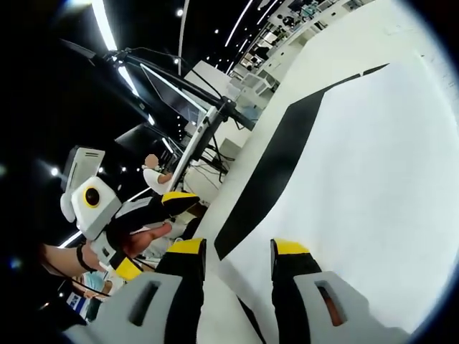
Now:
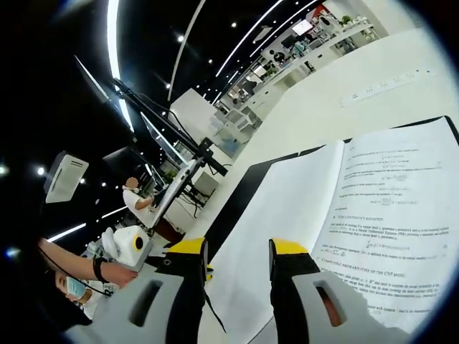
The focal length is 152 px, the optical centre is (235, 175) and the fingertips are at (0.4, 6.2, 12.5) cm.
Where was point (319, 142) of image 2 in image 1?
[378, 63]
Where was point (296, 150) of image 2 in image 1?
[353, 73]
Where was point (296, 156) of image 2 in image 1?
[358, 76]
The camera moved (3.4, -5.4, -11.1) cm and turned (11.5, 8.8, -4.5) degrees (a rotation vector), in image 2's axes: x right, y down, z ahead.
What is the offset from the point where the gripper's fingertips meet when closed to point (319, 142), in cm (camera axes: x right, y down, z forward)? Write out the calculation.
Match in image 1: (378, 63)
Lens distortion: too large to triangulate
Depth by eye ~ 24.8 cm
Right of the camera ~ 15.7 cm
Down from the camera ~ -6.0 cm
From the fingertips = (right, down, depth) - fingertips = (15.7, -6.0, 24.8) - (0.4, 6.2, 12.5) = (15.3, -12.2, 12.3) cm
Would the fingertips close on that exact spot? no
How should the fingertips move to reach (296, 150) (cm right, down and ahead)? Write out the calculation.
Match in image 1: (353, 73)
Lens distortion: too large to triangulate
Depth by eye ~ 29.8 cm
Right of the camera ~ 12.8 cm
Down from the camera ~ -5.3 cm
From the fingertips = (right, down, depth) - fingertips = (12.8, -5.3, 29.8) - (0.4, 6.2, 12.5) = (12.4, -11.5, 17.3) cm
Would the fingertips close on that exact spot? no
